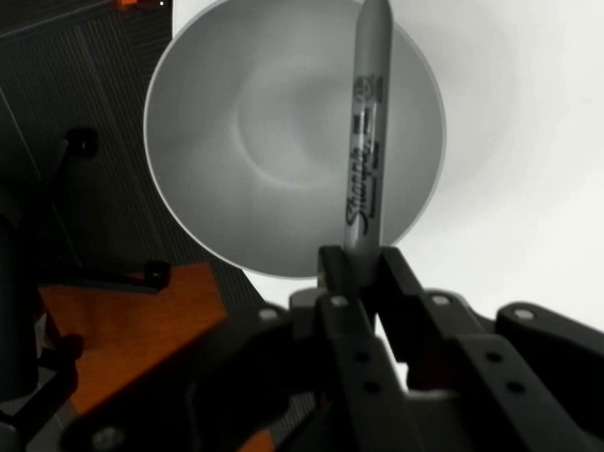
How far does the spot at pixel column 530, row 92 sit from the spot at pixel column 514, row 258 in metres?
around 0.117 m
Distance from camera: which is greater, the spot at pixel column 514, row 258 or the spot at pixel column 74, row 369?
the spot at pixel column 74, row 369
What's the range from the camera to the spot at pixel column 146, row 47 in metres?
around 1.043 m
Distance of the bowl at column 250, row 196 from the lens in metres?
around 0.349 m
From where the camera sits, does the spot at pixel column 497, row 140 lie nearer than the spot at pixel column 1, row 349? Write 1 for yes and 0 for no.
1
How far is the spot at pixel column 530, row 92 from where the picture was taken in metres?
around 0.321 m
Estimate the camera's range to the spot at pixel column 388, row 184. Answer in metres.
around 0.332 m
Distance from the spot at pixel column 497, row 140 to the bowl at column 250, row 196 in metres?
around 0.167 m
